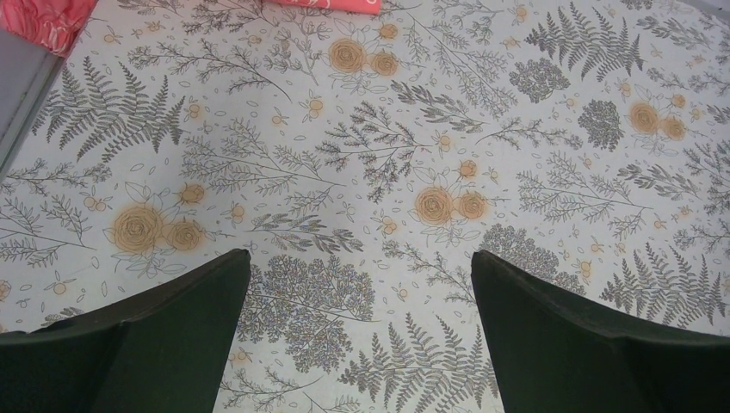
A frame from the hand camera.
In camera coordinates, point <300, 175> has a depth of 36 cm.
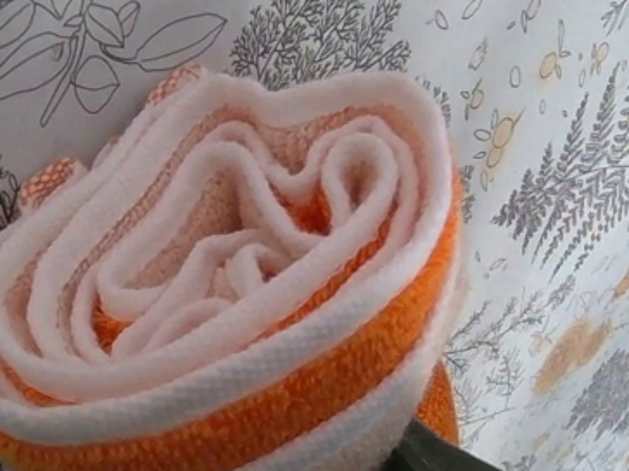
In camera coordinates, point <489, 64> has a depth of 22 cm.
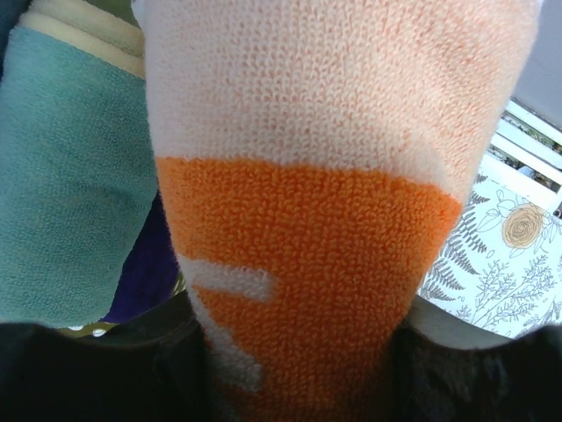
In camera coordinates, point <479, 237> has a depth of 32 cm.
